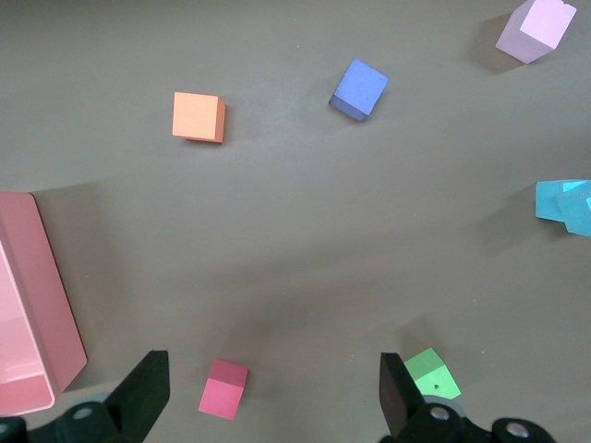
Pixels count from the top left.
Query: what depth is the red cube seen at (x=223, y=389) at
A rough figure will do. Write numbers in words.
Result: fifty-five centimetres
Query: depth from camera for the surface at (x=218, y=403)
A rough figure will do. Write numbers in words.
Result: fifty-six centimetres
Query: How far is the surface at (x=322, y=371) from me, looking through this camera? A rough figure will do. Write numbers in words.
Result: sixty-two centimetres
